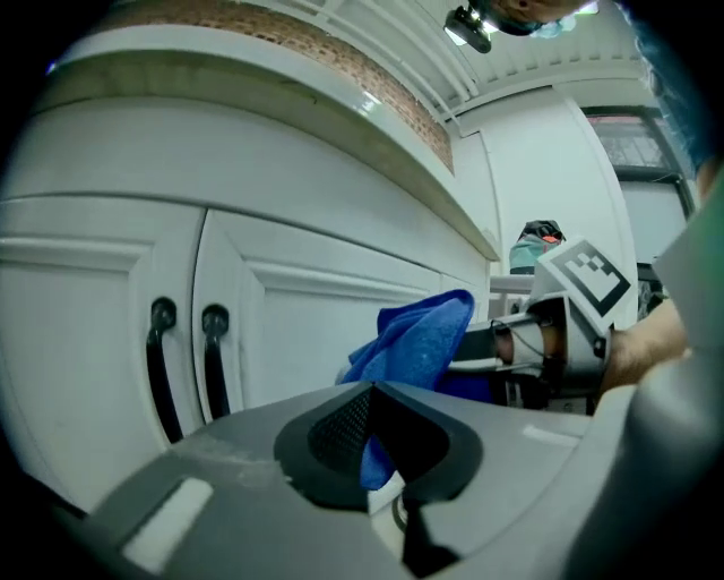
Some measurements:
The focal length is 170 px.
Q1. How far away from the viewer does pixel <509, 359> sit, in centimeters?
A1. Around 8.4 cm.

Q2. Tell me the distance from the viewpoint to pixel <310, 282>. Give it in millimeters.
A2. 132 mm or so.

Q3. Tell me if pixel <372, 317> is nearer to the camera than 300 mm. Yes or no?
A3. yes

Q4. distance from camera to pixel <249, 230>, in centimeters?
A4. Pixel <249, 230> sits about 10.0 cm away.

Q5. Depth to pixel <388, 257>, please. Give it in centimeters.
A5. 18.4 cm.

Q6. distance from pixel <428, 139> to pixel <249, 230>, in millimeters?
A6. My estimate is 1665 mm.

